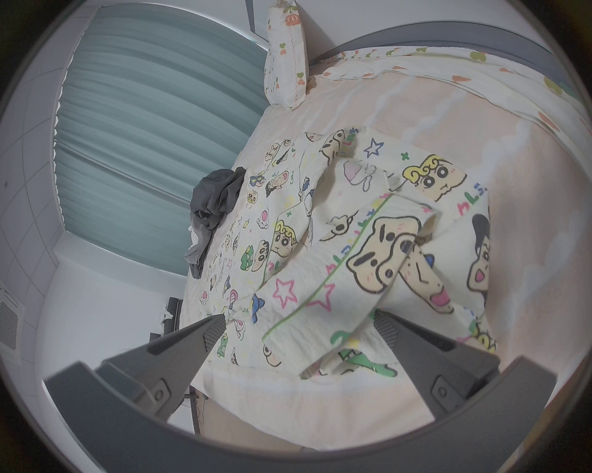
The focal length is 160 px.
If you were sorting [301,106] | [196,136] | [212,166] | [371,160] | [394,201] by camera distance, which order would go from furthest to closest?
[212,166] > [196,136] > [301,106] > [371,160] > [394,201]

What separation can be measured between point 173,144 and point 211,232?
3.811ft

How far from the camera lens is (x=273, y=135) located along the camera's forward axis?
47.5 cm

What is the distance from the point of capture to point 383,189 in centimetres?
12.1

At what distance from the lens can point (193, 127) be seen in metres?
1.10

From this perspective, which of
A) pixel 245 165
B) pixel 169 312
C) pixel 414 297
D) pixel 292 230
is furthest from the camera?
pixel 169 312

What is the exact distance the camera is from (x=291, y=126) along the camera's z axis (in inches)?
14.71

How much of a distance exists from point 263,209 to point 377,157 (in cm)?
21.7

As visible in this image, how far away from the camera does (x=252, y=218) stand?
1.087 ft

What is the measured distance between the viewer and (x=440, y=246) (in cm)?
7.0

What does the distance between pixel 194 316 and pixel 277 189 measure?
0.67m

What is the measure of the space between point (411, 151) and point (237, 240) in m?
0.34

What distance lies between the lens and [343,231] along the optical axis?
0.12m

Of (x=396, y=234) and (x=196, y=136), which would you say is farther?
(x=196, y=136)

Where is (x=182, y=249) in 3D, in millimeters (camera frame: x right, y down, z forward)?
(-1638, 185, 2032)

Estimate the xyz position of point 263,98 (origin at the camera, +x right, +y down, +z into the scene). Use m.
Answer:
(-0.283, -1.242, 1.139)

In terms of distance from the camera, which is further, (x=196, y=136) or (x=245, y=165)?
(x=196, y=136)

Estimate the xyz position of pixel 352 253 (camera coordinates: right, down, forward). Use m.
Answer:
(0.041, 0.012, 0.111)

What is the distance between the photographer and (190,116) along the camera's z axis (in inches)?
40.45

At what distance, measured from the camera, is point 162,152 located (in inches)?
45.22

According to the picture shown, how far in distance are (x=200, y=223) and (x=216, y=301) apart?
0.48 m

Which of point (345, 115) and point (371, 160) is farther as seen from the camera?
point (345, 115)

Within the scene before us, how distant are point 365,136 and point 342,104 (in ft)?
0.42
